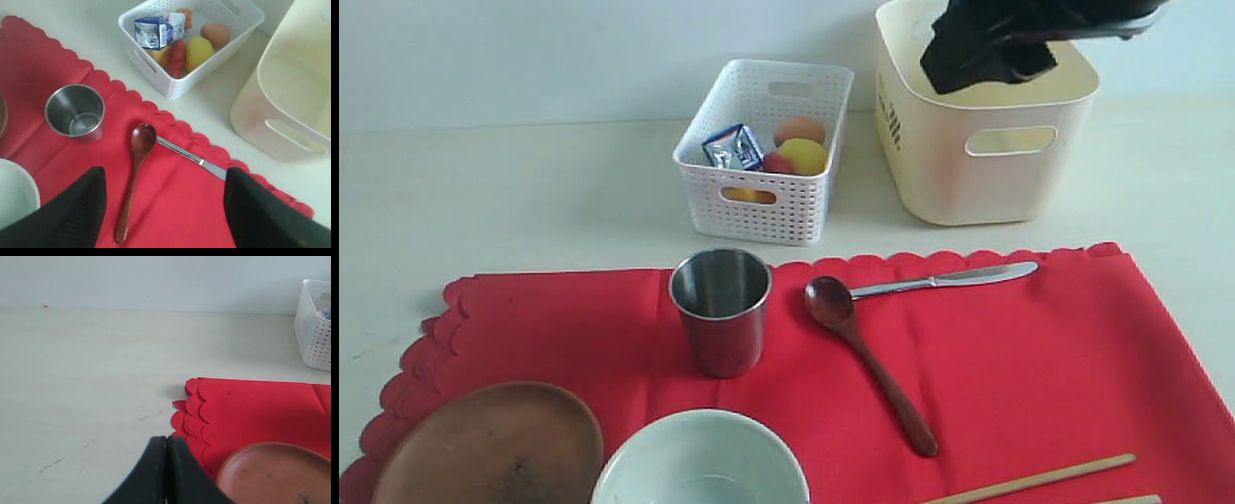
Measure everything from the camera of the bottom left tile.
The plate at (286, 488) sits 28.5 cm from the camera.
To bring the tool in line with the plate at (286, 488), nudge it right.
To be aimed dead at the plate at (286, 488), I should move in my camera view down.
